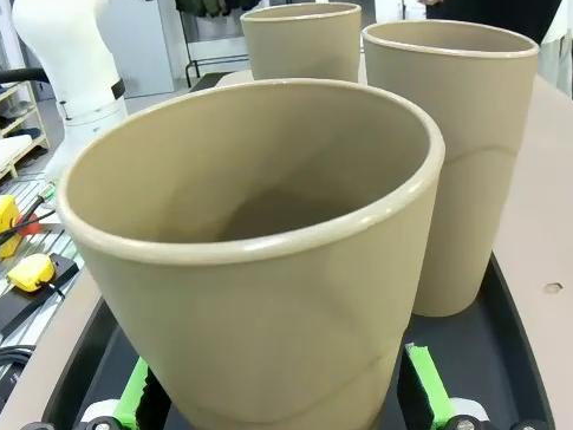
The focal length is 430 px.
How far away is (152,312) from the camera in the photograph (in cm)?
7.1

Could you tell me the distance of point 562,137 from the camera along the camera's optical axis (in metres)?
0.445

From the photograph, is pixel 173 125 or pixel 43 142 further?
pixel 43 142

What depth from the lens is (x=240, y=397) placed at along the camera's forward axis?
83 mm

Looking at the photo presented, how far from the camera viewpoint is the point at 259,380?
0.078m

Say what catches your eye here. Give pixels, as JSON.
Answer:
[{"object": "table", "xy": [2, 266]}]

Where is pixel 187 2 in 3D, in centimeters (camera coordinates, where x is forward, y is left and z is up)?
(341.9, 86.8, 189.7)

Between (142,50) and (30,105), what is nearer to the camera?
(30,105)

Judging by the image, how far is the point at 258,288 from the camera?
63 millimetres

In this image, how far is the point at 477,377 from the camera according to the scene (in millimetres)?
204

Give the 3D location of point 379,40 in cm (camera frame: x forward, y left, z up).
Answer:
(17.0, -4.0, 7.5)

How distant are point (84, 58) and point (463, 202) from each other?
0.564m

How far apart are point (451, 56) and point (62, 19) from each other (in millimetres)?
537

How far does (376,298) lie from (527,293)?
0.233 metres

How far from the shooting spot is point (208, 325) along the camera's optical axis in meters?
0.068

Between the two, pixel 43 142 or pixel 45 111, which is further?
pixel 45 111

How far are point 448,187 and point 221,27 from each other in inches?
159.84

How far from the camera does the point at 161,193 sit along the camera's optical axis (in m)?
0.127
